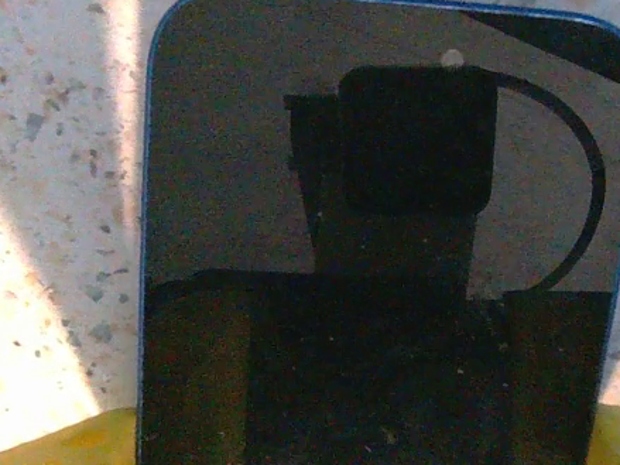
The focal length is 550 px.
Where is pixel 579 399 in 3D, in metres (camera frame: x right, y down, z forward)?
(0.041, 0.025, 0.080)

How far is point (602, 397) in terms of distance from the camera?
9.1 cm

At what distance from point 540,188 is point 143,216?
57 mm

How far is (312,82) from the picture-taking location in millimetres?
76

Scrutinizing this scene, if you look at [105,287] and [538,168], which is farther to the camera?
[105,287]

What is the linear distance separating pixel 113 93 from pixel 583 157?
0.072 metres

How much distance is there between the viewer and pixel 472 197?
7.6cm

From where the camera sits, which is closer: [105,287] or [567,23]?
[567,23]

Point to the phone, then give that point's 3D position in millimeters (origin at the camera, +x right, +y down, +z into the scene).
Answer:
(393, 245), at (12, 2, 79)

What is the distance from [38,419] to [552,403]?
0.087 metres

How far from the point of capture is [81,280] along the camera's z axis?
95 mm

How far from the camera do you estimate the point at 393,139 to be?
76 mm

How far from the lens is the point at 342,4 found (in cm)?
7.4

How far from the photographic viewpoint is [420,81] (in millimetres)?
75

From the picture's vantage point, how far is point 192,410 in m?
0.087

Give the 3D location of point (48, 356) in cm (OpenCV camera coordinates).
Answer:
(-4.5, 2.1, 9.8)
